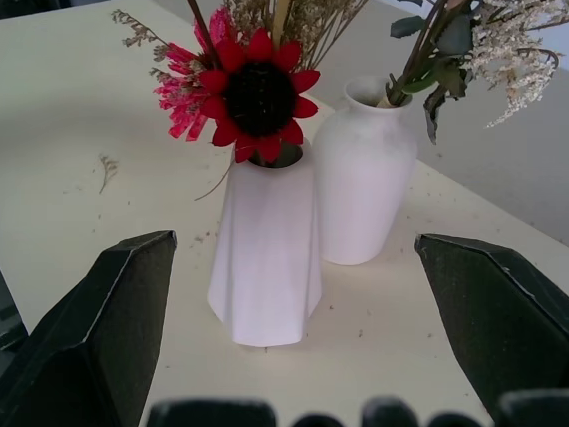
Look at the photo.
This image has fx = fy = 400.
viewer distance to the vases at pixel (265, 255):
20.7 cm.
depth of the spot at (268, 271):
21.3 cm.
the spot at (130, 265) camera depth:
7.3 cm.
